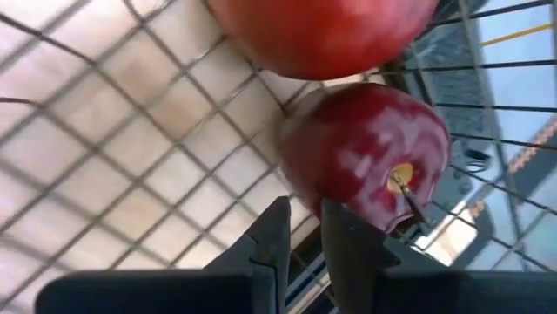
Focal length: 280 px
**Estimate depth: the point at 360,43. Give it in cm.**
Close to 8.1 centimeters.

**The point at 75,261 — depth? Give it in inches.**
5.7 inches from the camera.

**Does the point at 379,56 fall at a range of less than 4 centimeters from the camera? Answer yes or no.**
No

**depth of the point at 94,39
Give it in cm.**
I'd say 11.9 centimeters.

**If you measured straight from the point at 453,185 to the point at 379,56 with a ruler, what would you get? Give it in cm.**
approx 18.2 centimeters

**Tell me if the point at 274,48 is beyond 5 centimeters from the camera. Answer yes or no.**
Yes

